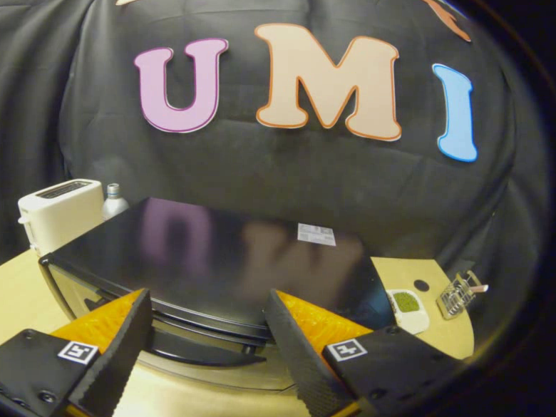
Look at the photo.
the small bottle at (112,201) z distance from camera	0.37 m
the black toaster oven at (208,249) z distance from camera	0.21 m
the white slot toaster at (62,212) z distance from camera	0.32 m
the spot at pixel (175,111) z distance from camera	0.53 m
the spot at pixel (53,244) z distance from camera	0.30 m
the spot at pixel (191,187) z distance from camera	0.61 m
